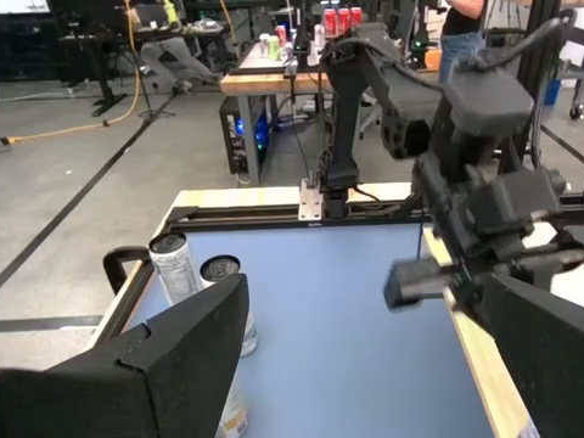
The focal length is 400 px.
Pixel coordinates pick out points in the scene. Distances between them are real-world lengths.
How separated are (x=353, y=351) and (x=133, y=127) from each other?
11.860ft

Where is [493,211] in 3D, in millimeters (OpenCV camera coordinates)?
(157, -6, 292)

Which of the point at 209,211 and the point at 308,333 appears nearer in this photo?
the point at 308,333

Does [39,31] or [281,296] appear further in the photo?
[39,31]

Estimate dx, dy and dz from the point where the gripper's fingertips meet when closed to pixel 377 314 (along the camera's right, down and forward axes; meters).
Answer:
(0.137, 0.155, 0.600)

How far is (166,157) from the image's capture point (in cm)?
311.5

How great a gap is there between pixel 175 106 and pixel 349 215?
356.9 centimetres

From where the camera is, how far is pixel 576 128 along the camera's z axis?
118.47 inches

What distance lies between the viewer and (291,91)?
1908mm

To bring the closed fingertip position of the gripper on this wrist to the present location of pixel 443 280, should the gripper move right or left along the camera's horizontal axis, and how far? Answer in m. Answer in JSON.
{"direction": "right", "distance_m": 0.109}

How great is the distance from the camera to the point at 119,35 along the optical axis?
3615 millimetres

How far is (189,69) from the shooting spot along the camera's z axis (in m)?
3.81

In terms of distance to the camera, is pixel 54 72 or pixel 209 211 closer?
pixel 209 211

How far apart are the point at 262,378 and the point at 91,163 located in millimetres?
2984

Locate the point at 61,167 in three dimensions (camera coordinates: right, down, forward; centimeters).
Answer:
(-171.0, -38.5, 310.6)

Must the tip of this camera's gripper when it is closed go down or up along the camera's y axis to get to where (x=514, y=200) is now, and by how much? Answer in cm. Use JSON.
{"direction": "up", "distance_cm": 3.4}

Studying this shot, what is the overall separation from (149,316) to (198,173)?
2193 mm

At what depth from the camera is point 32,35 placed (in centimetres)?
401.9

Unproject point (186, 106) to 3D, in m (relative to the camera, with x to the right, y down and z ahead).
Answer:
(-1.038, -1.123, 4.062)

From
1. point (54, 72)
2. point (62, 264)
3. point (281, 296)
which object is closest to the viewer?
point (281, 296)

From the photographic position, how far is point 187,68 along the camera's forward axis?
3808 millimetres

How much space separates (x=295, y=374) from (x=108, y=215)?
2163mm

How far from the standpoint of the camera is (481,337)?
1.431 feet

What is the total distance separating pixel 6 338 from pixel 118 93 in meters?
3.07

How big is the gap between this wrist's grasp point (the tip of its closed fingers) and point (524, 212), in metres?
0.23

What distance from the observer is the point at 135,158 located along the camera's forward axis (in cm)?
313.8

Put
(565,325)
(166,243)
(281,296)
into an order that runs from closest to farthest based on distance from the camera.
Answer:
1. (565,325)
2. (166,243)
3. (281,296)
